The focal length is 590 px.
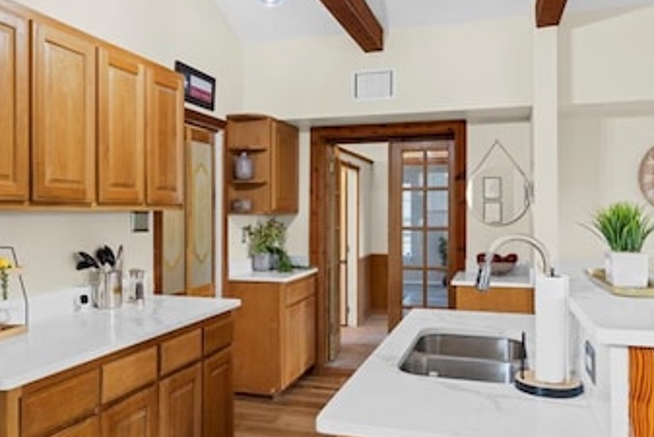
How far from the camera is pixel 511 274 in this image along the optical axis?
4464mm

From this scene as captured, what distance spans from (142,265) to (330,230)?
2064 millimetres

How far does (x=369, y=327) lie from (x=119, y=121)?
4.87m

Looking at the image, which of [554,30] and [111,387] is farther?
[554,30]

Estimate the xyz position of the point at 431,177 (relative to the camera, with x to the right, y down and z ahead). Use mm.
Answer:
(1101, -438, 6263)

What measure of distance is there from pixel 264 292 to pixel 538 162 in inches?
83.1

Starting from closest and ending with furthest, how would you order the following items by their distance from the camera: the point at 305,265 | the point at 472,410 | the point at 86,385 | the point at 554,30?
the point at 472,410, the point at 86,385, the point at 554,30, the point at 305,265

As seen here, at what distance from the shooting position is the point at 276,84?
15.1ft

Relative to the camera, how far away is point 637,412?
1.32 m

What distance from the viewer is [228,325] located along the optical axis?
3068 mm

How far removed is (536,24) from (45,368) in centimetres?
348

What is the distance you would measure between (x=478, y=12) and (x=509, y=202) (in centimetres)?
145

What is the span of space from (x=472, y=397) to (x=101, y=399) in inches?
51.4

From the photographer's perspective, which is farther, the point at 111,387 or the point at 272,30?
the point at 272,30

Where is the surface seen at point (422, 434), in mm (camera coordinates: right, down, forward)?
(224, 511, 1427)

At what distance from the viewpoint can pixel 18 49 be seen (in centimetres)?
210

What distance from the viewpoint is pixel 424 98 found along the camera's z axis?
14.1 ft

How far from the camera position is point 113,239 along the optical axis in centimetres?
316

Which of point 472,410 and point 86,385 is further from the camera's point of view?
point 86,385

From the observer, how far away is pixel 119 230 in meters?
3.21

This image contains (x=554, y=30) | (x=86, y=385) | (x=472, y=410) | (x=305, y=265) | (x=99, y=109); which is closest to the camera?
(x=472, y=410)

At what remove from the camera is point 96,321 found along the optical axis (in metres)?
2.63

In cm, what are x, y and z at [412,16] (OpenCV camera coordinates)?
(61, -146, 422)
